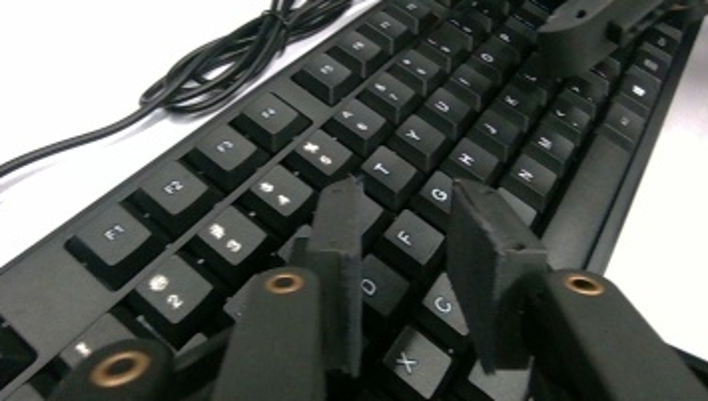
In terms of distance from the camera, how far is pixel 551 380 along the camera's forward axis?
2.53 inches

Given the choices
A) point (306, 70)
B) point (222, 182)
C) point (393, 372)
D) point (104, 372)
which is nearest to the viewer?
point (104, 372)

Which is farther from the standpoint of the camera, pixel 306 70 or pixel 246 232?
pixel 306 70

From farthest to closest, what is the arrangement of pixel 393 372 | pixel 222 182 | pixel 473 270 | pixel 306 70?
pixel 306 70
pixel 222 182
pixel 393 372
pixel 473 270

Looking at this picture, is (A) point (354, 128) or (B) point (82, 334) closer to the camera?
(B) point (82, 334)

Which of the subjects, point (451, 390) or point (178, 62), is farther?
point (178, 62)

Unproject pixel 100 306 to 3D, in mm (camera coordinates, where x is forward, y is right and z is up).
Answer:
(104, -60, -25)

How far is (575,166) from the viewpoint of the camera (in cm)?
15.3

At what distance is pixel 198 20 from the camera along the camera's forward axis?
0.188 meters

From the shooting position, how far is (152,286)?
0.105 metres

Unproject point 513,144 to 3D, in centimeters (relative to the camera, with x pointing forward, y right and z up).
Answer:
(15.0, 5.7, 2.0)

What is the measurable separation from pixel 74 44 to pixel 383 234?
0.146 m

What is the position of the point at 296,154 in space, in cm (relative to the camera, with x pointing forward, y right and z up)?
(13.1, -1.7, 1.4)

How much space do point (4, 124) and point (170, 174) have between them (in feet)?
0.240

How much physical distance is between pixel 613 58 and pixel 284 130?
0.153 meters

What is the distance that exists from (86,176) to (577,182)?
163mm

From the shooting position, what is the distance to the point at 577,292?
0.215 ft

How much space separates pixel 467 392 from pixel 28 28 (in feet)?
0.670

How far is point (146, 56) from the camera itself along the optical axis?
172 mm

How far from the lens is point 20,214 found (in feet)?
0.431

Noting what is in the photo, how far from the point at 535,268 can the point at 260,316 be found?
45 mm

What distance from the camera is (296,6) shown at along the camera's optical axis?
20.1cm

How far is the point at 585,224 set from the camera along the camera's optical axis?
0.451ft
